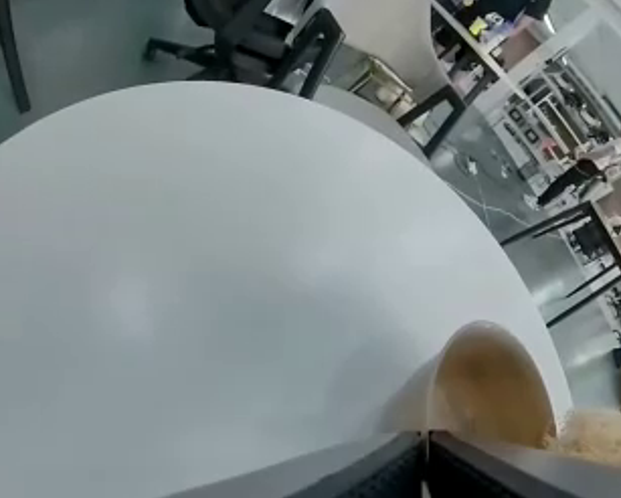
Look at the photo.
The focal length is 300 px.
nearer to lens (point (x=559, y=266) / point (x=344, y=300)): point (x=344, y=300)
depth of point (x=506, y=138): 11.5 feet
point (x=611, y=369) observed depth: 6.6 feet
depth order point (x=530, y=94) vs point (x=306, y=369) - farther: point (x=530, y=94)
